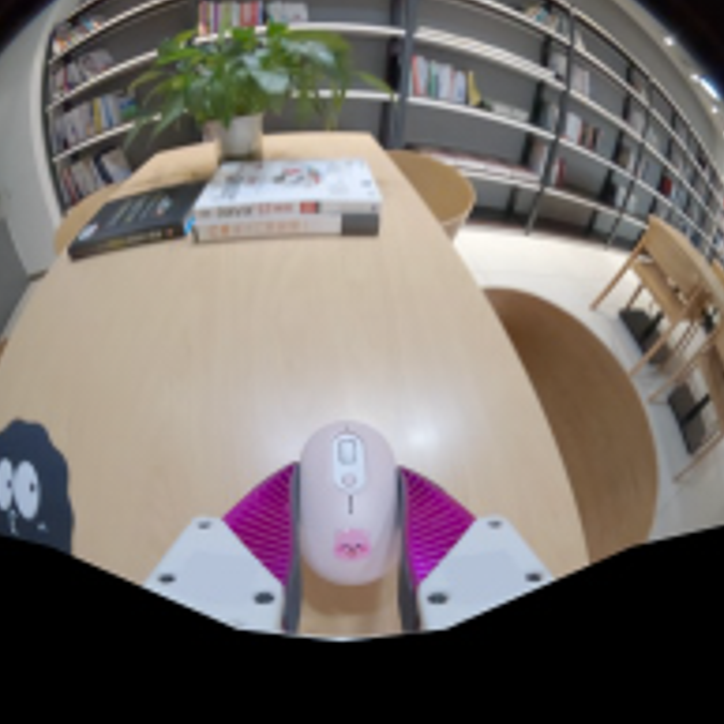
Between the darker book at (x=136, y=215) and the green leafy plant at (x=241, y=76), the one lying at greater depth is the darker book.
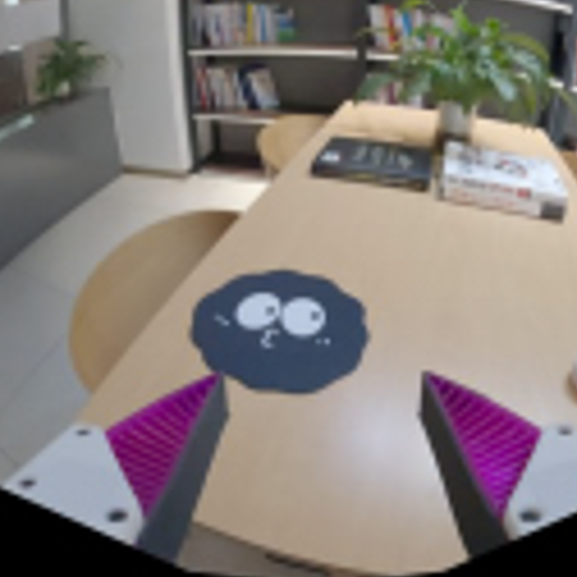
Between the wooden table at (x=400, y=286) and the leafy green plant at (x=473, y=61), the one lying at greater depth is the leafy green plant.
